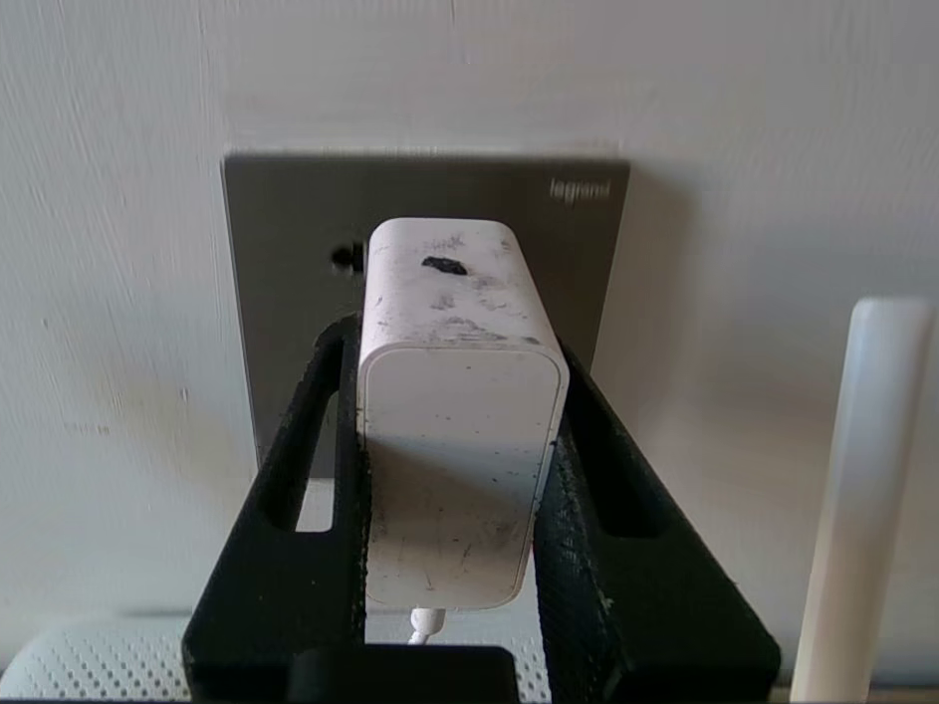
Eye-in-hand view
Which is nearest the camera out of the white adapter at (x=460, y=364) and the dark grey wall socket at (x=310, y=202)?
The white adapter
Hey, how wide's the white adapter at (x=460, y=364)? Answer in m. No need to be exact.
0.03 m
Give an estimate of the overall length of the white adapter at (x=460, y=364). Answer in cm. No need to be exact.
7 cm
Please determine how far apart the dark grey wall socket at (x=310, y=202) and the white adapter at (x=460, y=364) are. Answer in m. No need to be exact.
0.08 m
